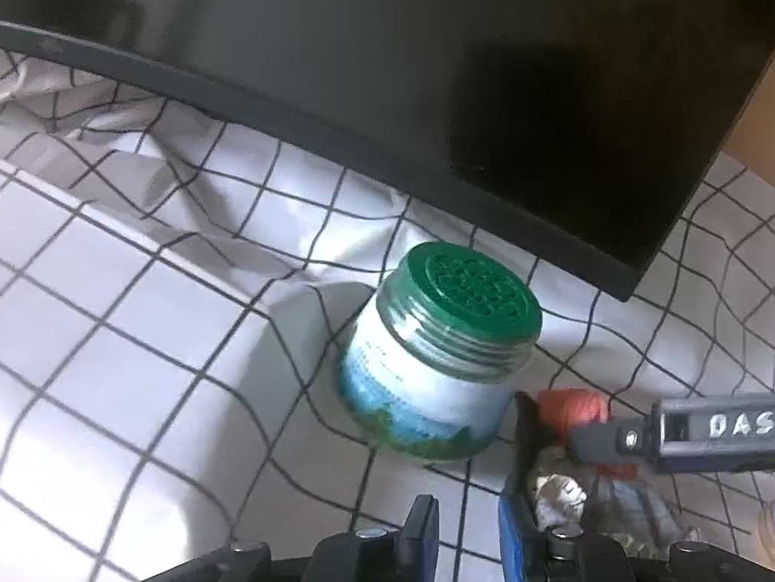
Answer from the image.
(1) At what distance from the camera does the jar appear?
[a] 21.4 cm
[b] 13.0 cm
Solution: a
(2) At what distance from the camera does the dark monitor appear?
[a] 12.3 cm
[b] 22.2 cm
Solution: b
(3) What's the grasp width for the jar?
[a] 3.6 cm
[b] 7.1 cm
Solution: b
